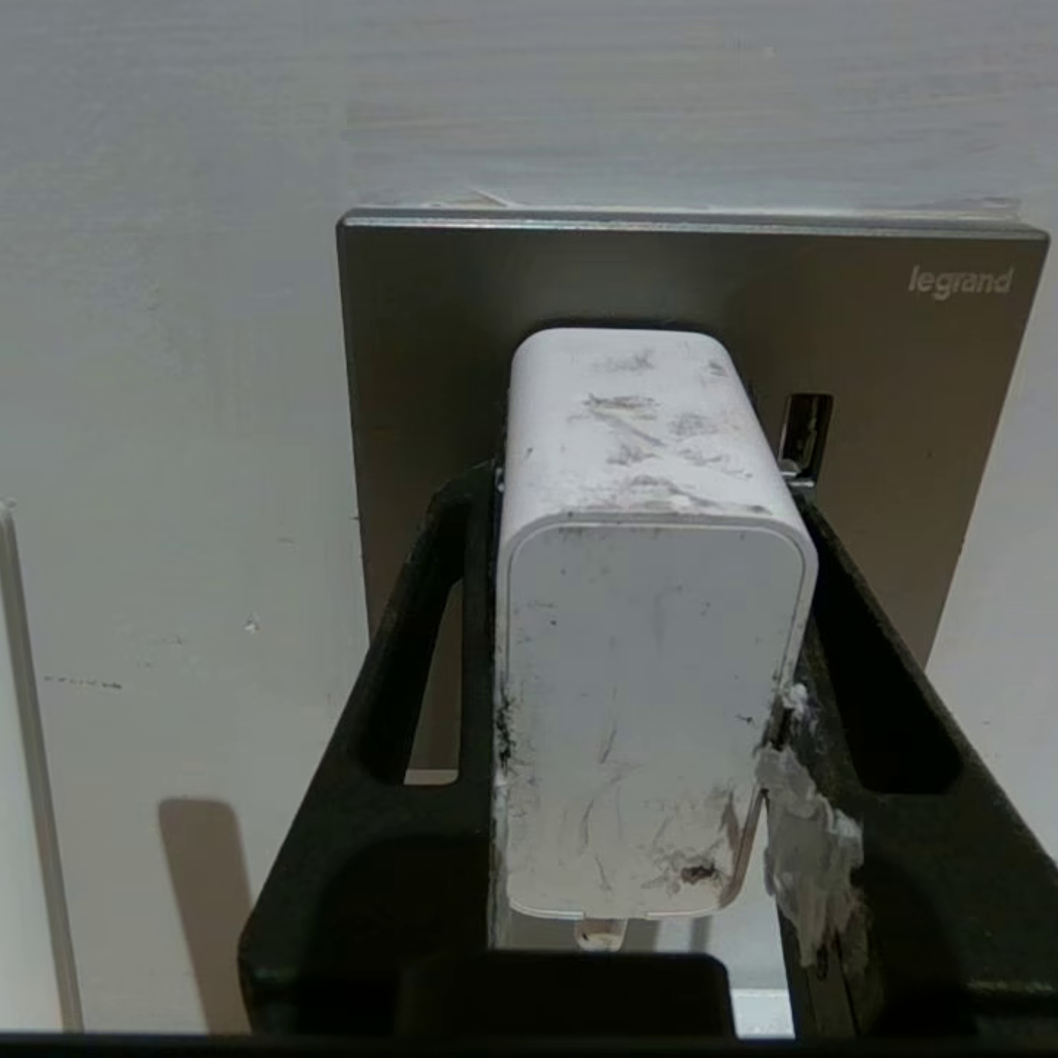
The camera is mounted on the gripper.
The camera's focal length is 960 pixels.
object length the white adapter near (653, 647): 2.8 inches
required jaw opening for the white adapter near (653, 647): 1.2 inches
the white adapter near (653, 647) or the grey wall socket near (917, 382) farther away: the grey wall socket
